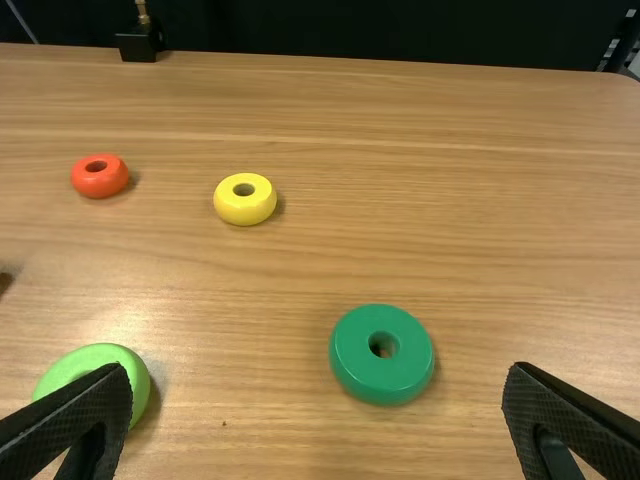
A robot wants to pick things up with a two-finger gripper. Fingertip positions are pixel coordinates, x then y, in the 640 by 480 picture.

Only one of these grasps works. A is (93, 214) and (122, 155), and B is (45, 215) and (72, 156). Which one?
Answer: A

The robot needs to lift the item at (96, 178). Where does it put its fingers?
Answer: [[61, 195], [142, 171]]

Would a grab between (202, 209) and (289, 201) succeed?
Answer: Yes

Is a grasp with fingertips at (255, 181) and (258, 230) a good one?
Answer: Yes

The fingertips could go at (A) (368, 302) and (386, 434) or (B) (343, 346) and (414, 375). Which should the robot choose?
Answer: A

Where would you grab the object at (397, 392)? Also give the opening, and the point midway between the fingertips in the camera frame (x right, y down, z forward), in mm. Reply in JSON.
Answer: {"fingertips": [[313, 336], [448, 386]], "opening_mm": 79, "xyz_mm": [37, 67, 220]}

